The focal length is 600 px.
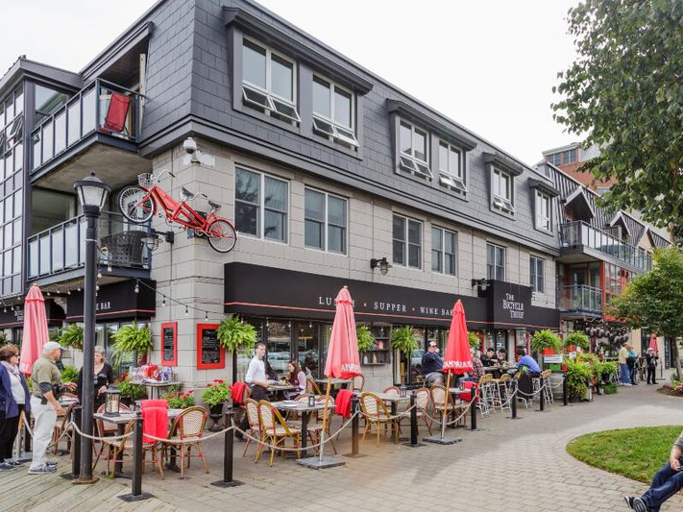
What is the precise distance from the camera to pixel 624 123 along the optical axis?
9.16 m

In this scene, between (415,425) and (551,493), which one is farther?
(415,425)

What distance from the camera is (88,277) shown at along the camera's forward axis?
8701 millimetres

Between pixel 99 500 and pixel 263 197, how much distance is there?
28.6ft

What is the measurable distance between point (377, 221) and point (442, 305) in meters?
3.95

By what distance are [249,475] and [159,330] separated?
620 centimetres

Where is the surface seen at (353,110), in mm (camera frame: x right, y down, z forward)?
(342, -4254, 17607)

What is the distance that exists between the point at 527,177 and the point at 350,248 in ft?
43.1

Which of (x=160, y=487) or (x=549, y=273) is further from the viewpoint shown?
(x=549, y=273)

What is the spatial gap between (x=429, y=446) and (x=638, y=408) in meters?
8.62

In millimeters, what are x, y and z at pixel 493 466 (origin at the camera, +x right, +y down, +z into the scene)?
(2362, 3272, 9276)

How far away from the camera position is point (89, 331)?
28.2 feet

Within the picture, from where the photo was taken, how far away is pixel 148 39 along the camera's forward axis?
15236 mm

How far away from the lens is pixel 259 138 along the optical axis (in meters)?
14.5

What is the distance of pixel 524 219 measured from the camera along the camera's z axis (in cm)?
2642

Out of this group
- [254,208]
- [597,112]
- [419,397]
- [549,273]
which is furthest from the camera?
[549,273]

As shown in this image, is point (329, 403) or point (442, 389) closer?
point (329, 403)

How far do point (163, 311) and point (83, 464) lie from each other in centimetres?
592

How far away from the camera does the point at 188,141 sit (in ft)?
42.0

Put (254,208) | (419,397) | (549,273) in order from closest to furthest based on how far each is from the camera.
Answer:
(419,397)
(254,208)
(549,273)

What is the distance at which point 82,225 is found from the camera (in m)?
14.8

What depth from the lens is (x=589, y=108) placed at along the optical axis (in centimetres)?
973

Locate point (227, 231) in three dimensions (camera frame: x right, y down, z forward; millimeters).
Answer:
(-2581, -564, 13652)
